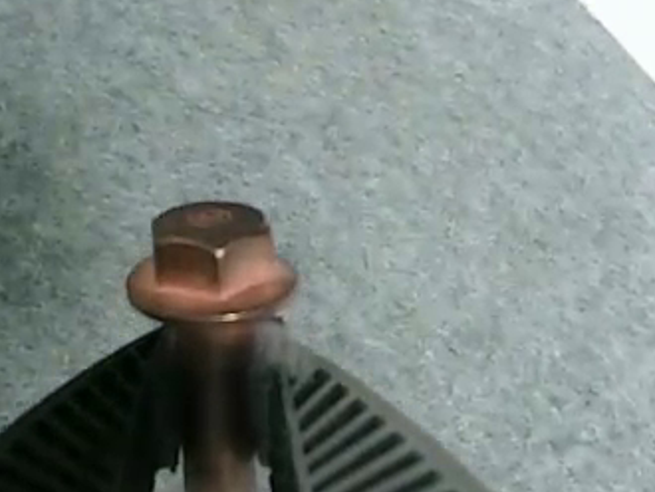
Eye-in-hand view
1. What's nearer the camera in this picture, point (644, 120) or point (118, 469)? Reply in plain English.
Of point (644, 120) and point (118, 469), the lower depth value goes to point (118, 469).
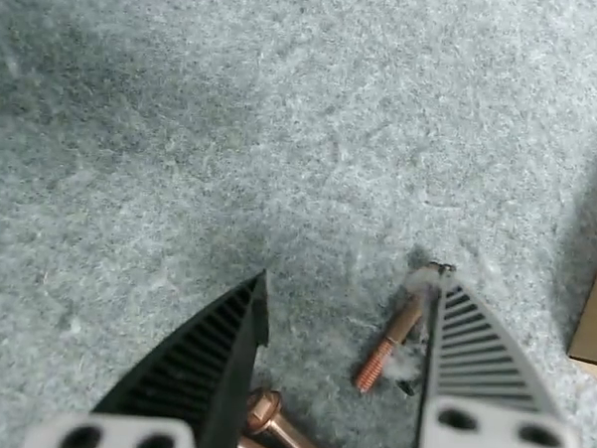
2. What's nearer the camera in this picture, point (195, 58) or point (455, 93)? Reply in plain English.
Of point (195, 58) and point (455, 93), the lower depth value goes to point (195, 58).
